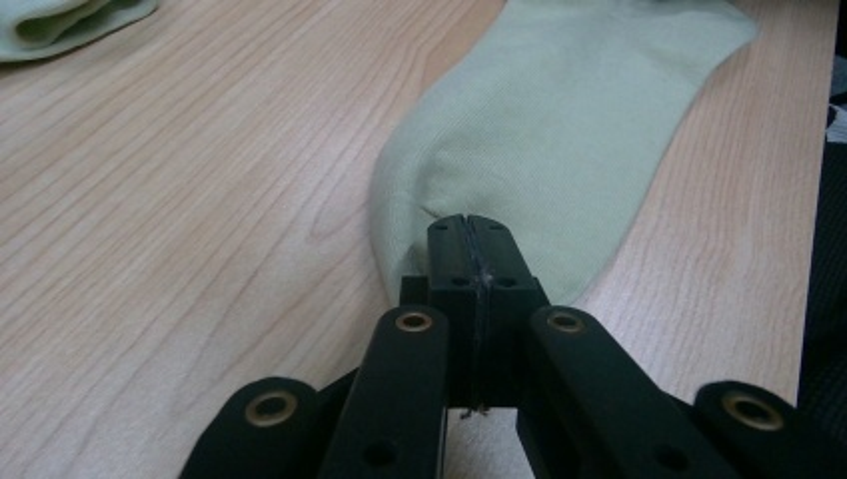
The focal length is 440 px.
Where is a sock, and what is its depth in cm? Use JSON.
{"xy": [528, 144], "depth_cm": 12.2}
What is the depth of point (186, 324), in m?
0.101
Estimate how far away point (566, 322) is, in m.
0.072
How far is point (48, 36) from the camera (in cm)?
13.2
